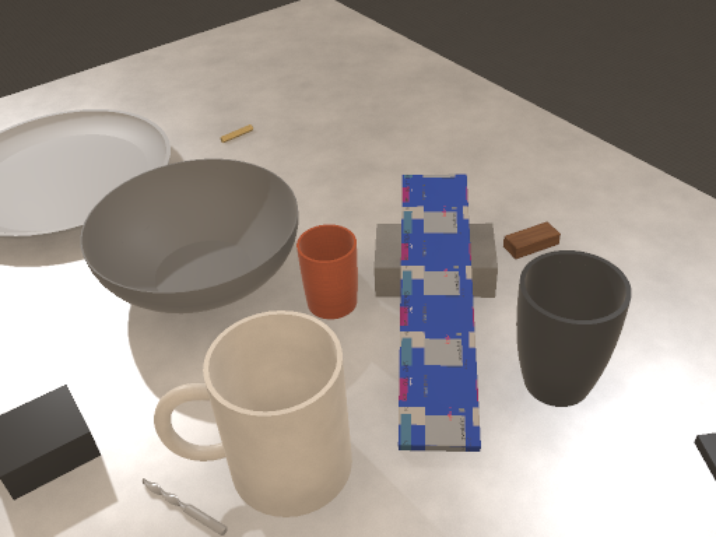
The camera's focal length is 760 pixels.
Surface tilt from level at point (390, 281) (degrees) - 90 degrees
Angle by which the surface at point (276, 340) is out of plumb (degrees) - 0 degrees
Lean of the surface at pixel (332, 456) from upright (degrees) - 0 degrees
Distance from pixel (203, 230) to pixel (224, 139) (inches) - 6.2 inches
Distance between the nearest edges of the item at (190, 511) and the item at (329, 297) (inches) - 7.0 inches
